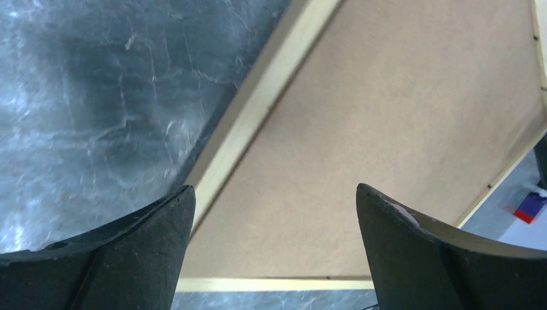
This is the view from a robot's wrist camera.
Query: Do you know how far the fingertips are from the wooden strip located at [251, 106]?
Result: 48 mm.
Query: Do you know how far the fingertips are from the brown board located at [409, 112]?
Result: 133 mm.
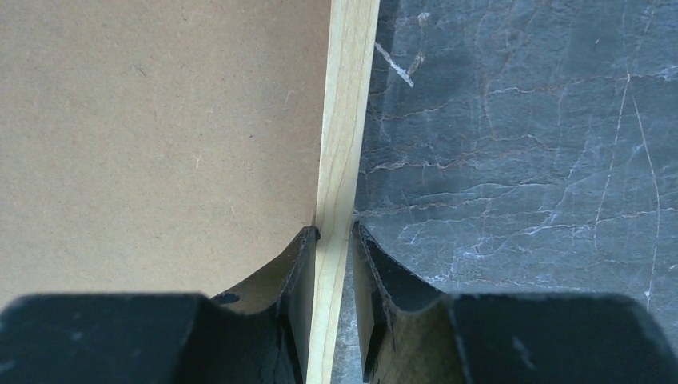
Query: Do you know how far the fingertips are from the wooden strip?
Result: 54 mm.
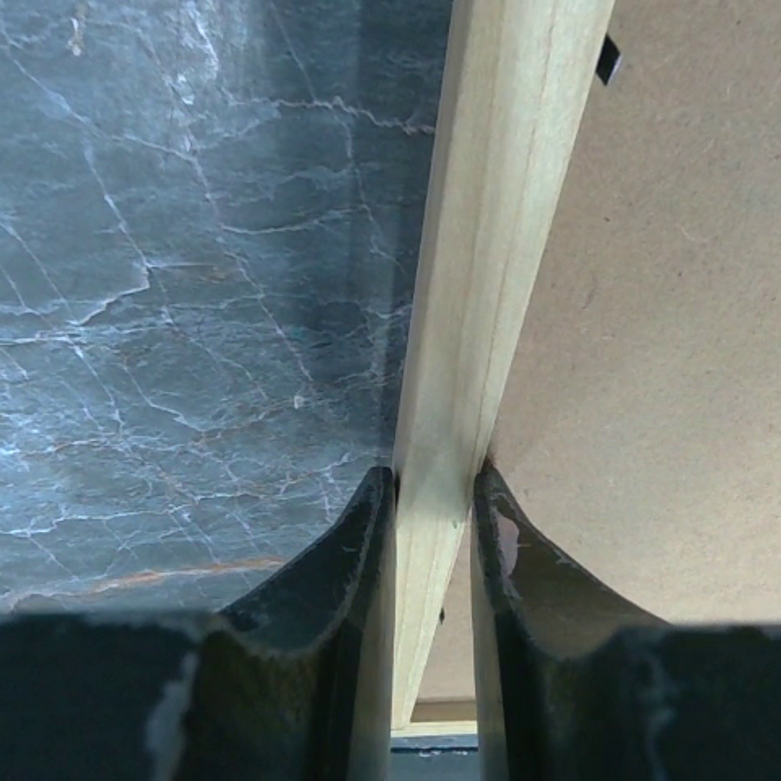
Query: Do you know how far the fingertips are from the wooden strip located at [521, 41]?
Result: 90 mm.
